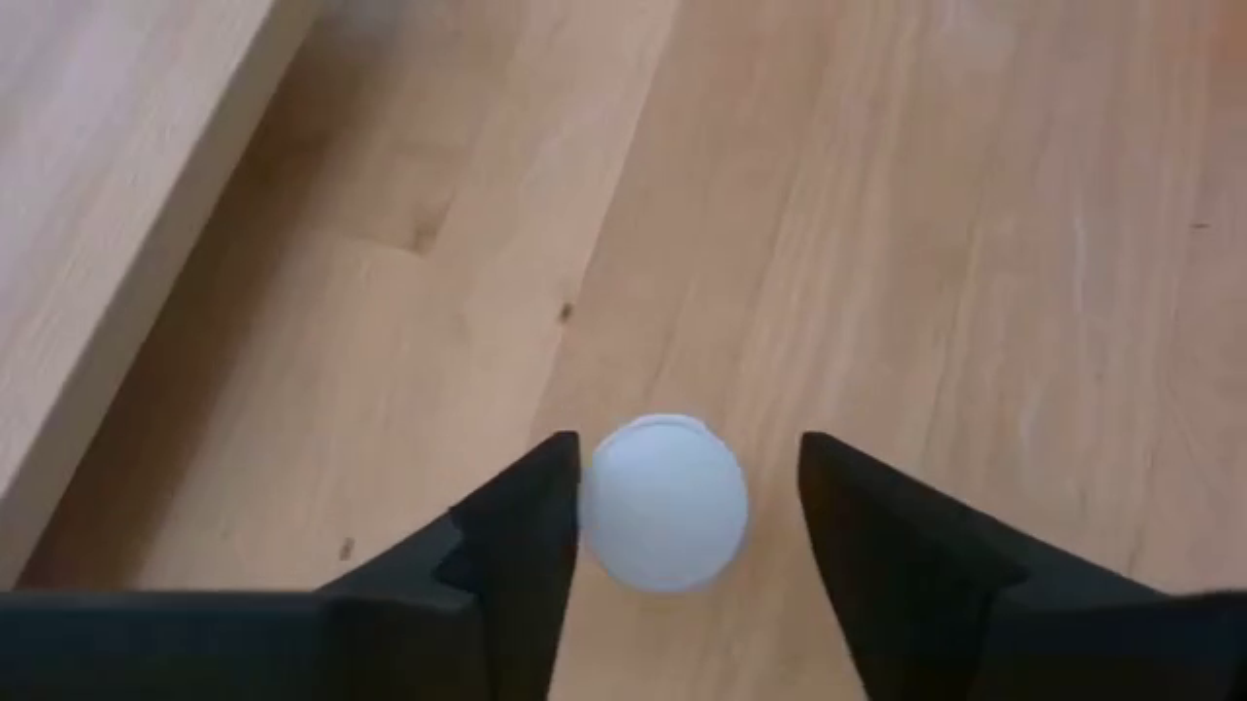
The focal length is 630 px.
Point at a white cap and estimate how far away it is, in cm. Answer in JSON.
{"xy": [665, 497], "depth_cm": 9.4}
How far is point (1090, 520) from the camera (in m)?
0.139
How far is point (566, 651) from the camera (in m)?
0.149
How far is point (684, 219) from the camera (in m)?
0.172
